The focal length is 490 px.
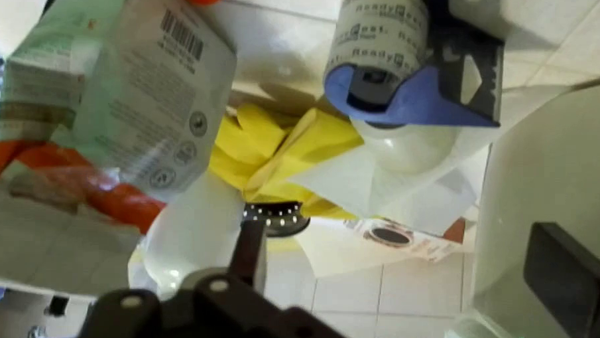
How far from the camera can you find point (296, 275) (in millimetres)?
714

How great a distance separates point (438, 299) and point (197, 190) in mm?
307

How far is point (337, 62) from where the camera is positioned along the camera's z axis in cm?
24.3

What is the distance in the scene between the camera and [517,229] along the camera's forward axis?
259 mm

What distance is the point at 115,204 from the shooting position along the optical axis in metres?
0.278

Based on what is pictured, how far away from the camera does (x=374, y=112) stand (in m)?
0.265

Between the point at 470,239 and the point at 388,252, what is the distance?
0.105m

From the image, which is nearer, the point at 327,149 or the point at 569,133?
the point at 569,133

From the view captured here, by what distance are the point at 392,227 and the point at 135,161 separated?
310 mm

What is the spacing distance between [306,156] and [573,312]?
0.246 meters

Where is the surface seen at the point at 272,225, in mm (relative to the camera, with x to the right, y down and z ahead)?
(-26, 55, 469)

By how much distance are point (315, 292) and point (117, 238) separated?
0.435m

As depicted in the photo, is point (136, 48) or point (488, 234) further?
point (488, 234)

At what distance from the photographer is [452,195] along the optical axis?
40.2 centimetres

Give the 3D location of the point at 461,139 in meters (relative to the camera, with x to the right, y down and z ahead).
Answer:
(0.104, -0.019, 0.314)

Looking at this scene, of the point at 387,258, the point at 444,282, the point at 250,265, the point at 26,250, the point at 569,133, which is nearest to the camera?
the point at 250,265

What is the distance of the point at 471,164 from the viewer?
39.6cm

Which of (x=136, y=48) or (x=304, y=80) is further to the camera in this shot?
(x=304, y=80)

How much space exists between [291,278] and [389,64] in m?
0.530

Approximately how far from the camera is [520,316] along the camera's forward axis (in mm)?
227

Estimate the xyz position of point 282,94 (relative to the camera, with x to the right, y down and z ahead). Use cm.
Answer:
(-1.3, -5.5, 36.5)

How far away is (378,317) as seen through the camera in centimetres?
59.3

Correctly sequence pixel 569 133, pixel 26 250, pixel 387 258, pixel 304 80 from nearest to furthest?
1. pixel 26 250
2. pixel 569 133
3. pixel 304 80
4. pixel 387 258
